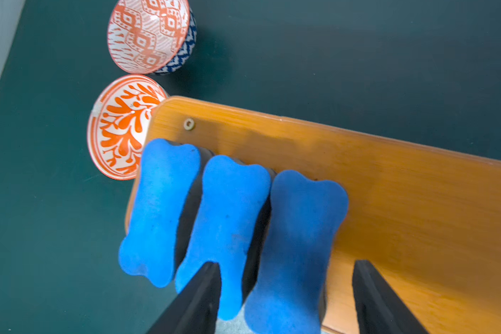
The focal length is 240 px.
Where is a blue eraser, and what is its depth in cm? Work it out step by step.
Position in the image: (297, 248)
Edges: (261, 254), (327, 269)
Apparent size = √((327 − 261)² + (269 − 254)²) = 68 px
Real size ≈ 2.9 cm
Distance from the camera = focal length × real size / apparent size = 240 × 2.9 / 68 = 10.2 cm
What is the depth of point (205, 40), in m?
0.34
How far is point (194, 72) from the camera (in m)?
0.34
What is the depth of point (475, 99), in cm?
25.1
